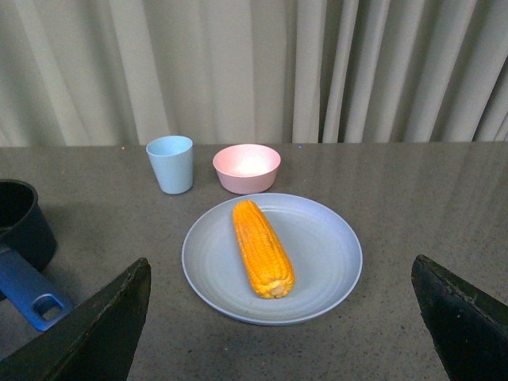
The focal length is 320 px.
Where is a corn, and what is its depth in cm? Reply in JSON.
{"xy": [268, 267], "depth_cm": 34.9}
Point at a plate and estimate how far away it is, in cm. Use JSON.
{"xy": [321, 245], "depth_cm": 43.6}
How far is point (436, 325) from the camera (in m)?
0.088
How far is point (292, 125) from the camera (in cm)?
73.0
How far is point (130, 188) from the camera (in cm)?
58.1
